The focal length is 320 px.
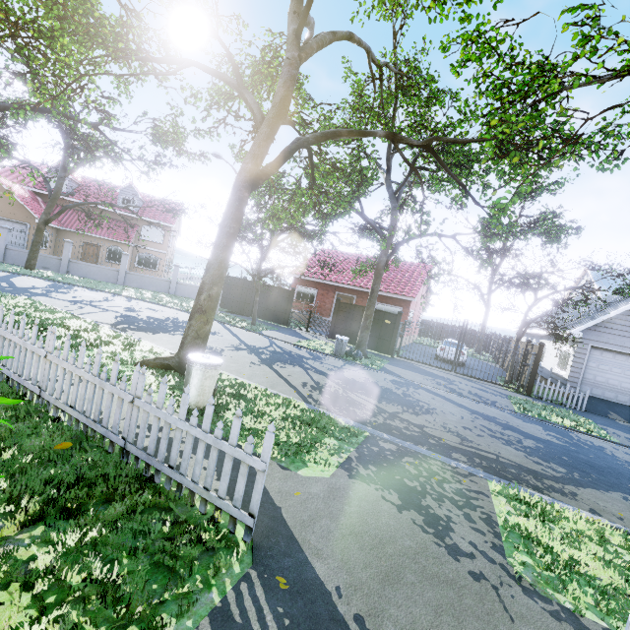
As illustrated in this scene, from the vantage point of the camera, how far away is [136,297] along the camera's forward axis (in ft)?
66.2

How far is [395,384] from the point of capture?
39.3 feet

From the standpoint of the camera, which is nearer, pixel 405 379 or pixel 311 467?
pixel 311 467

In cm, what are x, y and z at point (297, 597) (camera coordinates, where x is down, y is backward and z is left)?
(240, -268, 15)

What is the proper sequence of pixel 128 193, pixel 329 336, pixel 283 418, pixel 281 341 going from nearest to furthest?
pixel 283 418
pixel 281 341
pixel 329 336
pixel 128 193

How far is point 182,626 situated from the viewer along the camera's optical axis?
224 cm

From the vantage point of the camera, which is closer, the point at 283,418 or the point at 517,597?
the point at 517,597

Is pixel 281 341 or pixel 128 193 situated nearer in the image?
pixel 281 341

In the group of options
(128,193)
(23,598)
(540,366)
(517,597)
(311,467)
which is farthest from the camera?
(128,193)

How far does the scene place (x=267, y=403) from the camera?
7.10m

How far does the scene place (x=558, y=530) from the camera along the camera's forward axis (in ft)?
14.9

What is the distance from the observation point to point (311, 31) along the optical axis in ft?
33.7

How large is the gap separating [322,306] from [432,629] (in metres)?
23.3

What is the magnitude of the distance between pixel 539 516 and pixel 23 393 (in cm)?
826

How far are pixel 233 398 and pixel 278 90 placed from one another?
719cm

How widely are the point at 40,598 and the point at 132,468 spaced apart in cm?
147

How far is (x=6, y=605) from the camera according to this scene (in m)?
2.11

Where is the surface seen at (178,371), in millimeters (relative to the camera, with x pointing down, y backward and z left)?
(1358, -7559, 3271)

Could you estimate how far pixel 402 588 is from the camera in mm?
3016

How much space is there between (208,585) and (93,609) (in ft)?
2.61

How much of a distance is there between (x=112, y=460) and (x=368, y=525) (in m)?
3.23

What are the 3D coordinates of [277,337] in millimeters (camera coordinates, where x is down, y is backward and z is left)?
(1177, -16734, 2013)

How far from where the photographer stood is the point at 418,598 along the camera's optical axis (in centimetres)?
295
